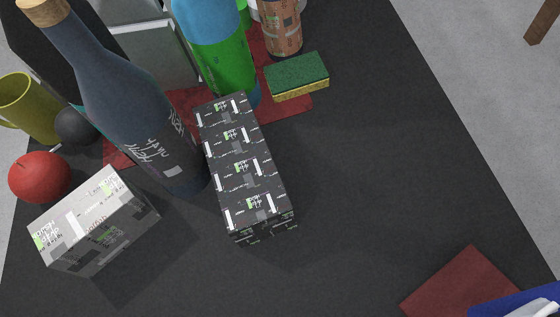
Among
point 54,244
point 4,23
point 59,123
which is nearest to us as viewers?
point 4,23

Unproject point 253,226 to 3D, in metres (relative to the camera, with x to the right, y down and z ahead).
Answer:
(-0.030, 0.079, 0.394)

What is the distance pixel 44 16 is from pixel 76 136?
0.306 m

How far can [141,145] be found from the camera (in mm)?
367

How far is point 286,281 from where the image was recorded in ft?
1.371

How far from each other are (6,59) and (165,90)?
1889mm

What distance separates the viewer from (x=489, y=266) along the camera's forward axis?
1.250 ft

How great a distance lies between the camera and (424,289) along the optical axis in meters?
0.379

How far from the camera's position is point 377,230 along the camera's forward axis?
43.2 cm

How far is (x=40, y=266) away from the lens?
47.2 cm

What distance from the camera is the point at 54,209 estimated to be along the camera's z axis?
0.421m

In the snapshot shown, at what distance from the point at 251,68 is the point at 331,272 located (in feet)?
0.982

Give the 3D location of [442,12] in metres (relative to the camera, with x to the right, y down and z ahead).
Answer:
(0.758, -0.681, 1.586)

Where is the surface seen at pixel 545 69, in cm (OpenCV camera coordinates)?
(106.0, -35.7, 135.8)

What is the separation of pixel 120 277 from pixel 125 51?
1.049 ft

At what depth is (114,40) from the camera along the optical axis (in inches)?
15.10

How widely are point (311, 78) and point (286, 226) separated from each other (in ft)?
0.774

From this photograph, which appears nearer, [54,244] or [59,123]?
[54,244]

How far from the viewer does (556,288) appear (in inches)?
8.53

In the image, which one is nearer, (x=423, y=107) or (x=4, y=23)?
(x=4, y=23)

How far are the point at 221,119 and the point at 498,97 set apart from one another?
50.44 inches

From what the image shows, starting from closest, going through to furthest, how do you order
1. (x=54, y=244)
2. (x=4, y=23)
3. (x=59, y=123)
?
(x=4, y=23) → (x=54, y=244) → (x=59, y=123)

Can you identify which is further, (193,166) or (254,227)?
(193,166)
